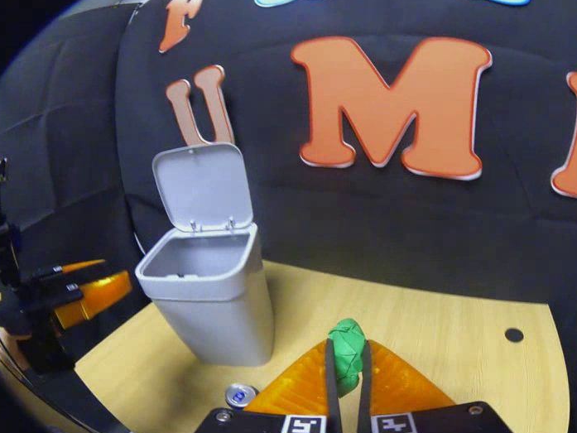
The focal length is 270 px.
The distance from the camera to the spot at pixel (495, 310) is 484 millimetres.
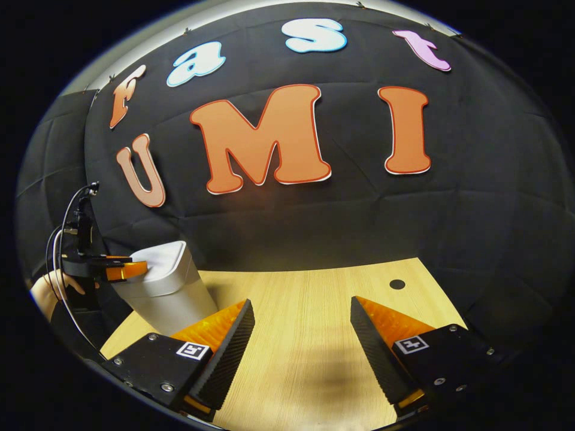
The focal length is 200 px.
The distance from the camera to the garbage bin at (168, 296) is 324 millimetres.
